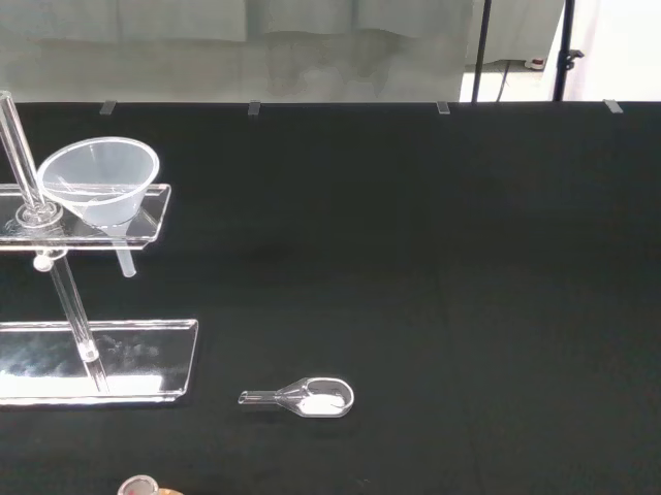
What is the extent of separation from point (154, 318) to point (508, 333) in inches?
14.78

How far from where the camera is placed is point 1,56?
1364mm

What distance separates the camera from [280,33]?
1376 mm

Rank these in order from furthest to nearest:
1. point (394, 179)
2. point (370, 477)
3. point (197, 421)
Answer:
point (394, 179) → point (197, 421) → point (370, 477)

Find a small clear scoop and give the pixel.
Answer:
[305, 396]

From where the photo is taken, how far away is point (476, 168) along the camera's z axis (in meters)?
0.91

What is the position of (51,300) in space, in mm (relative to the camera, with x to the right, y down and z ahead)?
(-307, 57, 692)

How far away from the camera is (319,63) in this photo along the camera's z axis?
142.8 cm

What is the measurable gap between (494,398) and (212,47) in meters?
1.06

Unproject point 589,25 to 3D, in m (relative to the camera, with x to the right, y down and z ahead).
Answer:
(0.533, -0.468, 1.329)

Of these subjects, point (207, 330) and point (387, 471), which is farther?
point (207, 330)

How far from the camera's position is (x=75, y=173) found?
1.679 ft

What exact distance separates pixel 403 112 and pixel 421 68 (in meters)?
0.47

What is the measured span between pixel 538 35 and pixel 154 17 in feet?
6.05

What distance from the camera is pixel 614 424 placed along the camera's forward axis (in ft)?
1.92

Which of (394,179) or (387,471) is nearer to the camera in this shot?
(387,471)

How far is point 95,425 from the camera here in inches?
22.56

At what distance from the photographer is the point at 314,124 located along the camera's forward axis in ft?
3.29
